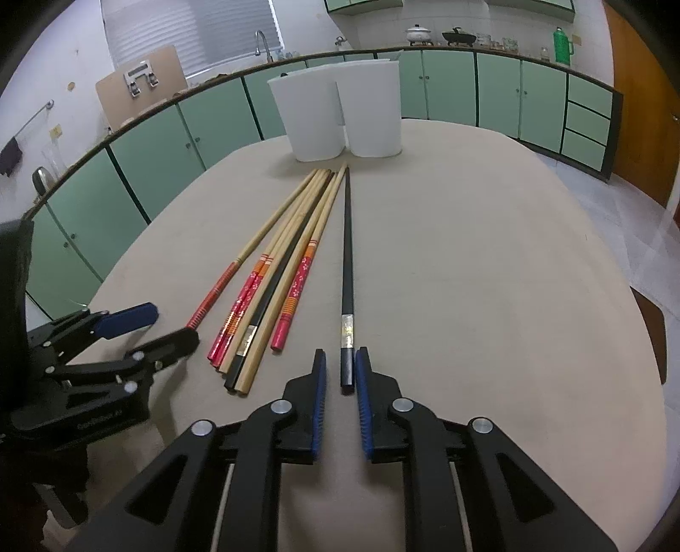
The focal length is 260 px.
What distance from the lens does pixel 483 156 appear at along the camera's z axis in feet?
0.82

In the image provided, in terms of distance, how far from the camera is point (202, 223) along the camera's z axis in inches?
10.18

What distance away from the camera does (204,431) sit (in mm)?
61

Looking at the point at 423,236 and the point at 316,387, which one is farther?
the point at 423,236

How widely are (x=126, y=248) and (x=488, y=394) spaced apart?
160.9cm

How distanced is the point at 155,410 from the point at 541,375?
219 mm

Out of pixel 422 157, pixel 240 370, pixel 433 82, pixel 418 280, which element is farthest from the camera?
pixel 433 82

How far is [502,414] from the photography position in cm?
9.0

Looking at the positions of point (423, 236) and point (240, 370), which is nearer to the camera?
point (240, 370)

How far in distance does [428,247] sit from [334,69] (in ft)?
0.69

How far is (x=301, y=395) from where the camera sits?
8.7 cm

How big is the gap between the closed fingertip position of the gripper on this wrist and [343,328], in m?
0.02

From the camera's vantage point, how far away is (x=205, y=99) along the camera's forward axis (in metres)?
1.02

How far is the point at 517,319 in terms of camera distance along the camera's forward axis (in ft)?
0.39

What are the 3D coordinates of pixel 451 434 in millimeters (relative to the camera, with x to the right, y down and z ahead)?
(35, 45, 67)

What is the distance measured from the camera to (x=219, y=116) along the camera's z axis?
113.8cm

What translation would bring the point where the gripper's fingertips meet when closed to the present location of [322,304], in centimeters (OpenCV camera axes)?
(-1.2, -2.8, 2.3)

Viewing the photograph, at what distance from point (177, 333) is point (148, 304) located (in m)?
0.07

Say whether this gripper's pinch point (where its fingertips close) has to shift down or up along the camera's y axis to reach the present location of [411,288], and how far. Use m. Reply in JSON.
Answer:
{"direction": "up", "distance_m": 0.037}

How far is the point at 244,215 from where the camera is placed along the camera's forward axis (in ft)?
0.80

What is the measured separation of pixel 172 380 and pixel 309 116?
0.29 m

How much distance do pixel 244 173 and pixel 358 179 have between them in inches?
7.52

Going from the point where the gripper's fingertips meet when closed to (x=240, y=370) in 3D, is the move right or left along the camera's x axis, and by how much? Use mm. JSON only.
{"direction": "left", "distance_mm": 54}

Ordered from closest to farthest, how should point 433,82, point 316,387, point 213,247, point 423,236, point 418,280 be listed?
point 316,387 < point 418,280 < point 423,236 < point 213,247 < point 433,82

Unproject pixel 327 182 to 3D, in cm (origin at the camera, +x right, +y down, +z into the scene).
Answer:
(-1.4, -11.0, 25.4)

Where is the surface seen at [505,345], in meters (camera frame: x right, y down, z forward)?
(0.084, 0.028, 0.112)
